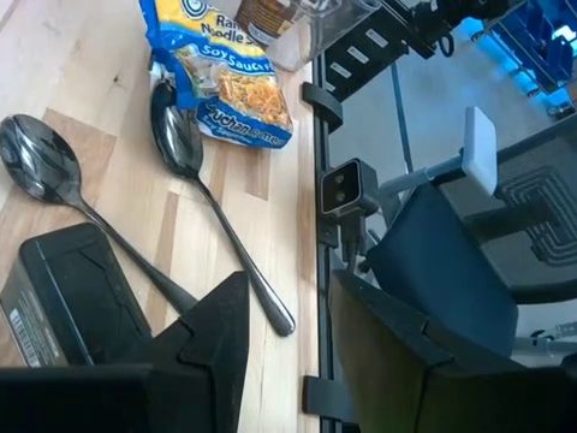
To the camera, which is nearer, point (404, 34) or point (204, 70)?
point (204, 70)

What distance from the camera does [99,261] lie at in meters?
0.146

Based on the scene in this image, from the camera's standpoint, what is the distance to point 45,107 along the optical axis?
0.785 ft

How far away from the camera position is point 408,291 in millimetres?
1010

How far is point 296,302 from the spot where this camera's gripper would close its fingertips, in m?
0.208

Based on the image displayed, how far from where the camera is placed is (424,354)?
0.063m

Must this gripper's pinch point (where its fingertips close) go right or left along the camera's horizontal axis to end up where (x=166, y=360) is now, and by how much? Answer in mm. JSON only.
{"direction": "left", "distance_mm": 20}

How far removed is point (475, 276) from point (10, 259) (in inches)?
48.88

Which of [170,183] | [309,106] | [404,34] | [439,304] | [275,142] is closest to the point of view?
[170,183]

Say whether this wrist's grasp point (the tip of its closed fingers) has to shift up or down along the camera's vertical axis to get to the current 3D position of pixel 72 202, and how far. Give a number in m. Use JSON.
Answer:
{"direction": "up", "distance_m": 0.029}

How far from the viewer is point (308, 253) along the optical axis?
1.123ft

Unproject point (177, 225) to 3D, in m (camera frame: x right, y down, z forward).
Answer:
(-0.079, 0.006, 0.270)

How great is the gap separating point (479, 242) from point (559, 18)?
166.64 inches

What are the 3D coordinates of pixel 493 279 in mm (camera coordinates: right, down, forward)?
(640, 199, 1265)

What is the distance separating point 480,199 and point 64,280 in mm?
1284

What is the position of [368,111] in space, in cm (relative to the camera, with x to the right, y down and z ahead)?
(47.8, -63.7, 240.4)

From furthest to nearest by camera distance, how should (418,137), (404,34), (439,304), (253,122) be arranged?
(418,137)
(439,304)
(404,34)
(253,122)

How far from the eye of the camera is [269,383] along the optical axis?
10.58 inches

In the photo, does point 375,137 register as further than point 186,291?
Yes

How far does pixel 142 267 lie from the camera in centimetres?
24.1

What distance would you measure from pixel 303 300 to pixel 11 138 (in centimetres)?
22.9

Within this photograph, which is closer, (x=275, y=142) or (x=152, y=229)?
(x=152, y=229)

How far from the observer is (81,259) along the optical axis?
142 millimetres

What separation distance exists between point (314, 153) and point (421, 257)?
743 mm

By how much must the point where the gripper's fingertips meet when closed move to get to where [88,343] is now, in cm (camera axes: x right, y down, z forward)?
(-7.3, 2.5, 2.3)

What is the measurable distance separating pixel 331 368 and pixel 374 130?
2.198m

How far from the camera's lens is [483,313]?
3.766ft
